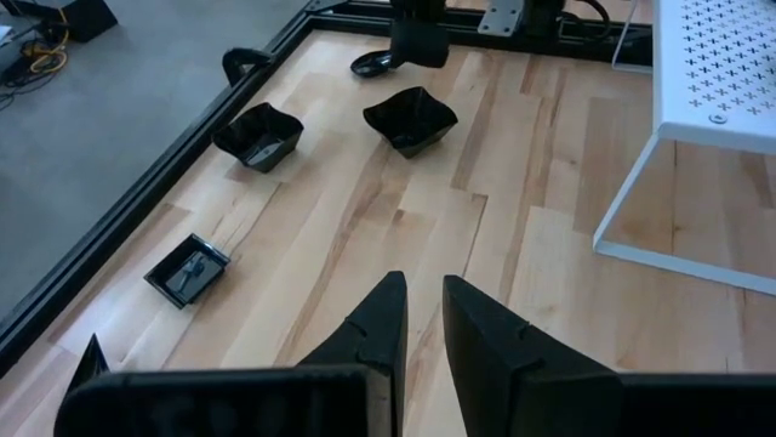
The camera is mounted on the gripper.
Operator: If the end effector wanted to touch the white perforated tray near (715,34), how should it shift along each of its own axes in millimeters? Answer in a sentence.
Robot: 236 millimetres right, 88 millimetres up and 231 millimetres forward to get there.
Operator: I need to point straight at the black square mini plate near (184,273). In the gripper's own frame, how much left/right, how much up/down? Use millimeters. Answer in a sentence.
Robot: To line the gripper up with the black square mini plate near (184,273) in its own frame, it should move 217 millimetres left and 126 millimetres down.
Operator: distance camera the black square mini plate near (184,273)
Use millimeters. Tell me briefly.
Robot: Approximately 390 millimetres.
